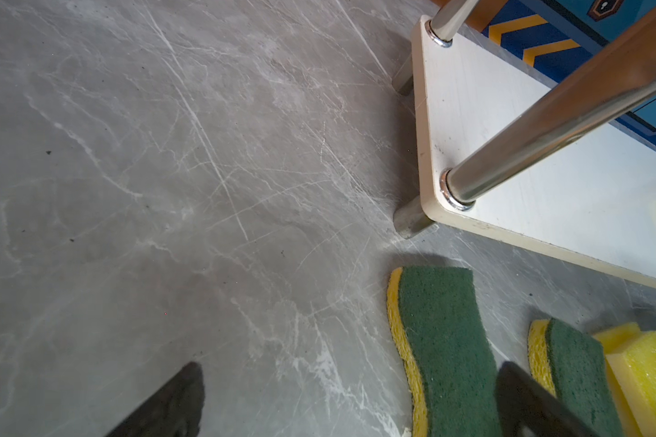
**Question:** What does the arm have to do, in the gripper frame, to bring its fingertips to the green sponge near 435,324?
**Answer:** 60 millimetres to the right, then 74 millimetres down, then 92 millimetres forward

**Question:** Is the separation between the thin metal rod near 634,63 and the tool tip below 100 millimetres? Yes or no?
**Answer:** No

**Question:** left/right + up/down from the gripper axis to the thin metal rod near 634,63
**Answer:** 115 millimetres to the right, then 81 millimetres up

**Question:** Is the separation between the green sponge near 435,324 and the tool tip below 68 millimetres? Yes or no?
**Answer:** No

